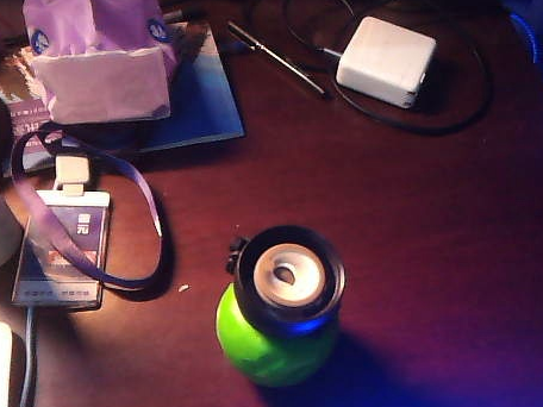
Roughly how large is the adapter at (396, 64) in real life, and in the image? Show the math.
True size ≈ 7.9 cm
Endpoints: (347, 46), (424, 75)
Size in the image = √((424 - 347)² + (75 - 46)²) = 82 px
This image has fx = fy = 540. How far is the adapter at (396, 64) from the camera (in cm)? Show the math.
Distance = focal length × true size / size in the image = 540 × 7.9 / 82 = 52.0 cm
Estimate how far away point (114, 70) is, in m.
0.426
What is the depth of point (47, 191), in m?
0.451
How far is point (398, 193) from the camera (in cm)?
47.9
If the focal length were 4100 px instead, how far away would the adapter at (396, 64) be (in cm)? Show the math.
Distance = focal length × true size / size in the image = 4100 × 7.9 / 82 = 395.0 cm
